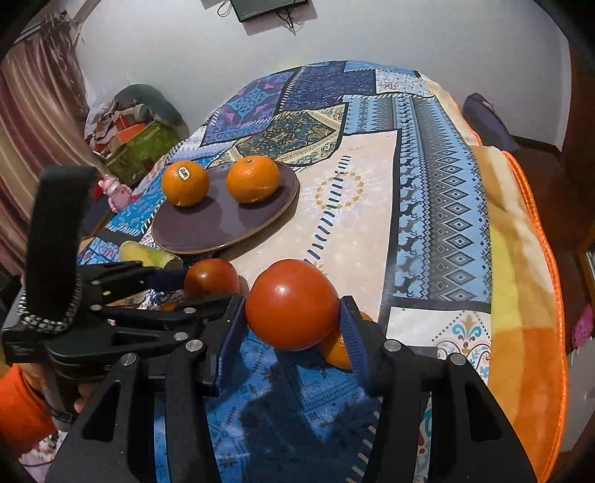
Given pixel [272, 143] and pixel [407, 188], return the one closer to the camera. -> pixel [407, 188]
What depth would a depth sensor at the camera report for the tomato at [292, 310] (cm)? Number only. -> 10.0
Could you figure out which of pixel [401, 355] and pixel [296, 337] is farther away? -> pixel [296, 337]
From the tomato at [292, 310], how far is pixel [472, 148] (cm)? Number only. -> 23.7
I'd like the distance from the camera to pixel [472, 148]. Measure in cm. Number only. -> 16.5
